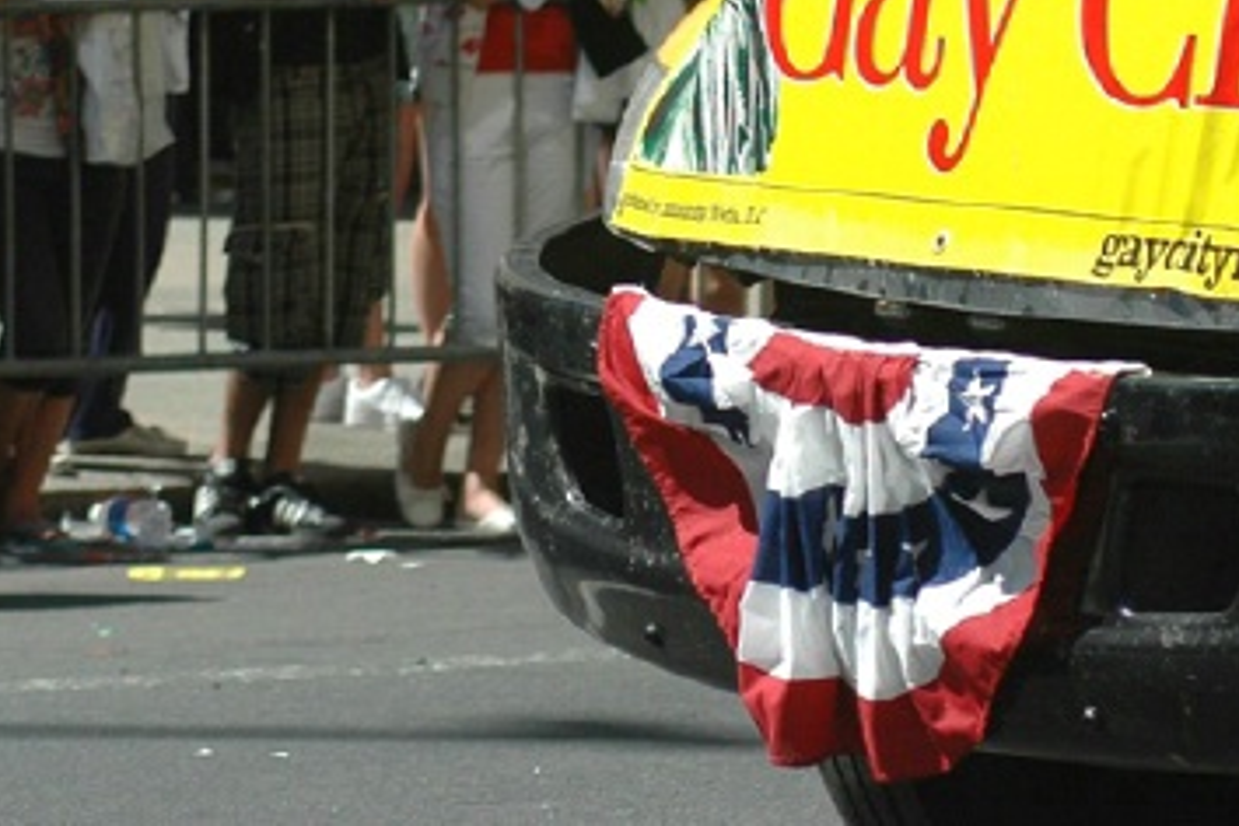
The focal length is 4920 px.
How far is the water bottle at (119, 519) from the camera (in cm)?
1035.2
